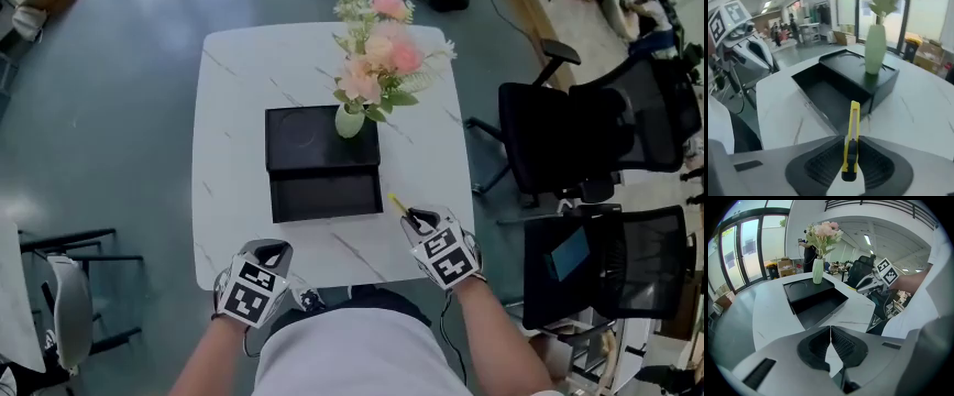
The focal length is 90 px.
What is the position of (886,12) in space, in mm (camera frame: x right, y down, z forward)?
(98, -166, 120)

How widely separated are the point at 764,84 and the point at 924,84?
2.281 feet

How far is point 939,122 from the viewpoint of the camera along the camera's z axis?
162 mm

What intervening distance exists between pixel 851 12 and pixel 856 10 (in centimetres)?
21.4

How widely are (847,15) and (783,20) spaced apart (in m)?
2.971

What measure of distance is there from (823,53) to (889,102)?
8.850 ft

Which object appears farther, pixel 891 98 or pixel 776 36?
pixel 776 36

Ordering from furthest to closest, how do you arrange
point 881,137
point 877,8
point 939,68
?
point 939,68 → point 881,137 → point 877,8

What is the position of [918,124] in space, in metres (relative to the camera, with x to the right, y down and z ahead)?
(0.226, 0.077, 0.180)

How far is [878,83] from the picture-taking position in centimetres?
20.8

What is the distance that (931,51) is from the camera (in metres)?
1.051

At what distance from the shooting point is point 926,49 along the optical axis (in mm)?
1118

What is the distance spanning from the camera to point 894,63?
15.88 inches

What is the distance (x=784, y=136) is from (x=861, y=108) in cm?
19.6

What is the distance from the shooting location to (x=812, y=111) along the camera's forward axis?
27.2cm

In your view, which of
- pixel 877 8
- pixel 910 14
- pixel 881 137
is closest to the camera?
pixel 877 8

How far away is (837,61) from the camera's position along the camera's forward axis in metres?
0.313

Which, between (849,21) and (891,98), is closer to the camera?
(891,98)

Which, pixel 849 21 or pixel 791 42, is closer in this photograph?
pixel 849 21

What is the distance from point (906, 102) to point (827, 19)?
402.2 cm

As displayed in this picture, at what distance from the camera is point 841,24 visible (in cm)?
305.9

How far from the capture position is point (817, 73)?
0.360m

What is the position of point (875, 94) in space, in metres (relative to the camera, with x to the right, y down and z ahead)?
(0.095, -0.007, 0.191)
